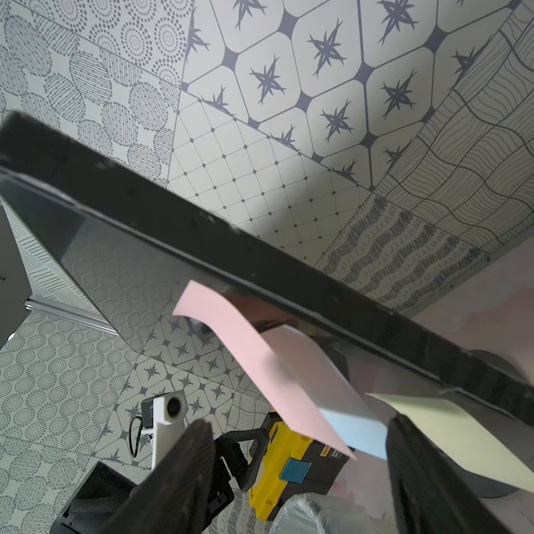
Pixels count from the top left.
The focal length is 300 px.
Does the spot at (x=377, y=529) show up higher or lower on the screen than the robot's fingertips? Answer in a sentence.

The spot at (x=377, y=529) is lower in the picture.

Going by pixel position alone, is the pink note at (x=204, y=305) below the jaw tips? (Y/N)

N.

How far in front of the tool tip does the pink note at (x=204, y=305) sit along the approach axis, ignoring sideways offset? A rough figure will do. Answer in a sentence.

The remaining forward travel before the fingers are even with the pink note at (x=204, y=305) is 1 inch.

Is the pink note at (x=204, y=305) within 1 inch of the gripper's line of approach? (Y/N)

N

